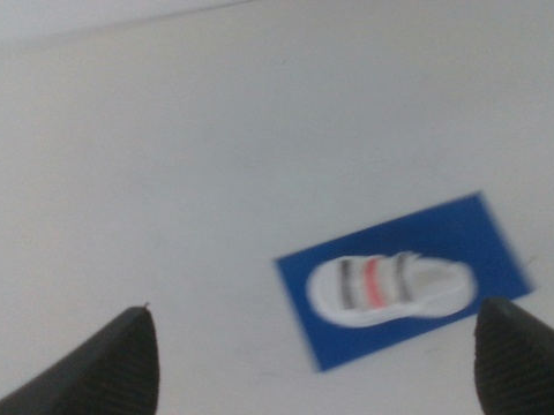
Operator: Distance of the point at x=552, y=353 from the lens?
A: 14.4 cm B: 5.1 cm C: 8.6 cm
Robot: C: 8.6 cm
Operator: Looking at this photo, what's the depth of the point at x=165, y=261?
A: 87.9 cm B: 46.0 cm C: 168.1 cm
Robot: B: 46.0 cm
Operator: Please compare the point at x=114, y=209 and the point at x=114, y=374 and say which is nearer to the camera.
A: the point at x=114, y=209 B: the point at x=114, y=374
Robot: B: the point at x=114, y=374
